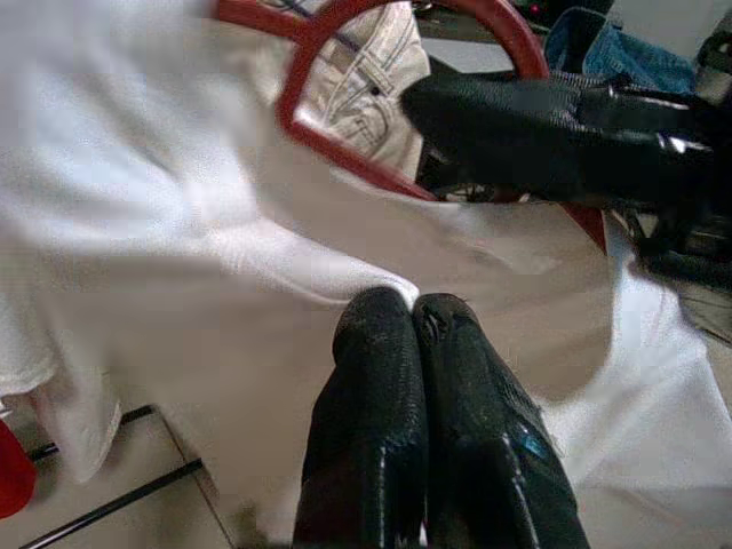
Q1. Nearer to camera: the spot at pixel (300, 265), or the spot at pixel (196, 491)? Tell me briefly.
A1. Should be the spot at pixel (300, 265).

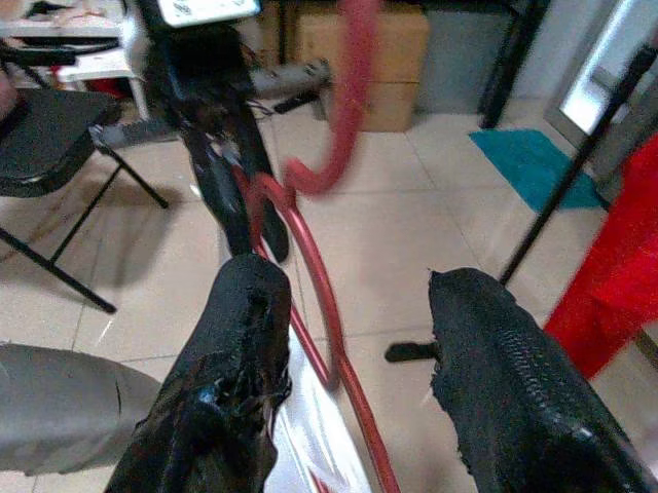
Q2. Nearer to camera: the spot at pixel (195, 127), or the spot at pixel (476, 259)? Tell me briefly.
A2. Should be the spot at pixel (195, 127).

